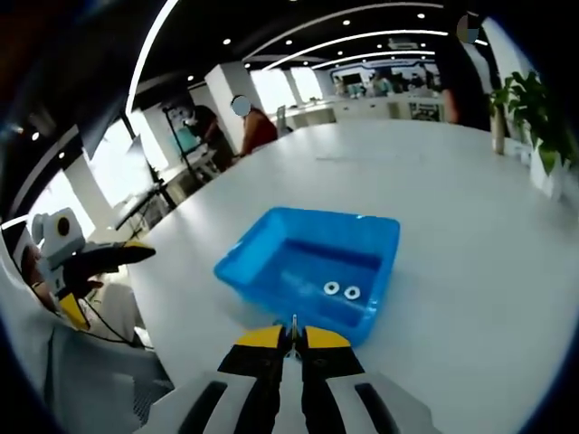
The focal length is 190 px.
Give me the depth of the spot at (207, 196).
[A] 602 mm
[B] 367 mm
[A]
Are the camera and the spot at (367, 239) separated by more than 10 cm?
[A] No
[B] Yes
[B]
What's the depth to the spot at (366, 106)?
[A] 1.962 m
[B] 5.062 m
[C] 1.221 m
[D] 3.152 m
[A]
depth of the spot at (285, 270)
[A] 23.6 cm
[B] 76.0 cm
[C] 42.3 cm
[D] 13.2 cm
[A]
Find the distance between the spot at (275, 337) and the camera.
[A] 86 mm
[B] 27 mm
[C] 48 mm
[A]
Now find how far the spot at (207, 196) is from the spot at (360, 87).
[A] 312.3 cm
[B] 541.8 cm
[B]
